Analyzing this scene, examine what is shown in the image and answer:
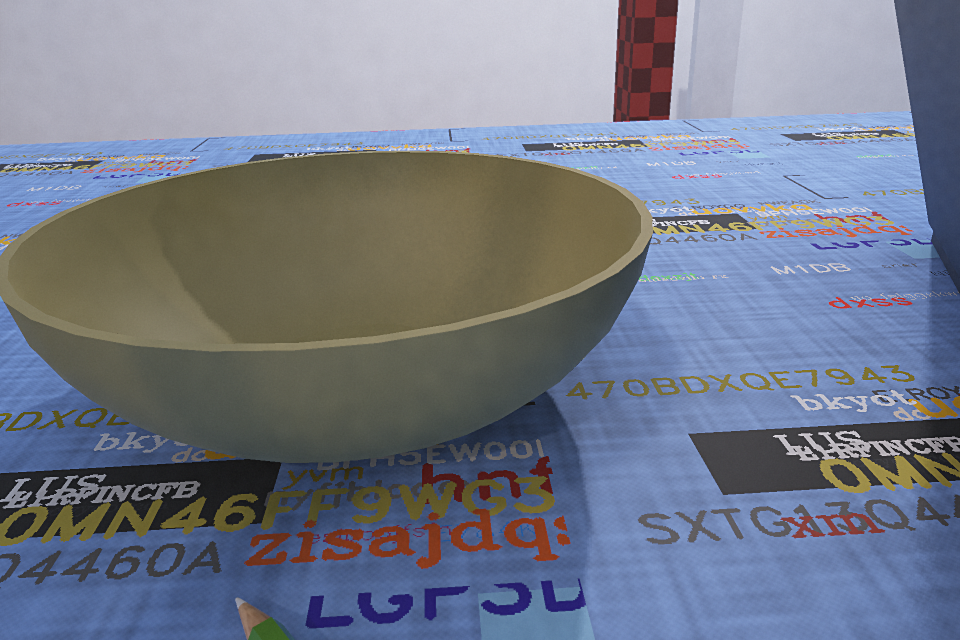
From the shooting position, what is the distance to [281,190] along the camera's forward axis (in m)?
0.282

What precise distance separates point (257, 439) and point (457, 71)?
2.346 metres

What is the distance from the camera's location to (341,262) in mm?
283

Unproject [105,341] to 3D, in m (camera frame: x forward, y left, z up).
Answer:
(0.140, 0.070, -0.004)

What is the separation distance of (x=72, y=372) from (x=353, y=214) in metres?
0.149

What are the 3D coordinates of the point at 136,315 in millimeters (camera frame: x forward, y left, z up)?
(231, 106, 1)

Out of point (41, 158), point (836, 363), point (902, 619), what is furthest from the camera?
point (41, 158)

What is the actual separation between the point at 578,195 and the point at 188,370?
14.9cm

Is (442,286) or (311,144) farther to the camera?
(311,144)

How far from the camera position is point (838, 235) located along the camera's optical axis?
0.351 meters

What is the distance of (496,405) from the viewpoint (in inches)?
6.44

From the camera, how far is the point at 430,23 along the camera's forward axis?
2.290 m

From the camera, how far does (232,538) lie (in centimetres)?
16.9

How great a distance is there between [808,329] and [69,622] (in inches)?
9.13

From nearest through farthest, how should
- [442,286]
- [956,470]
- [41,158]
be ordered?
[956,470] < [442,286] < [41,158]

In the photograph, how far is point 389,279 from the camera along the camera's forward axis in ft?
0.921

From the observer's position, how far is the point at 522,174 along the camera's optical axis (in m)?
0.269

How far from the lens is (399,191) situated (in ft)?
0.950

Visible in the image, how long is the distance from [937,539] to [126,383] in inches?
6.80

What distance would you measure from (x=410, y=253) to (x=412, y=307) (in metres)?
0.024

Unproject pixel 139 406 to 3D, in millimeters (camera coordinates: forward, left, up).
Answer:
(151, 69, -17)
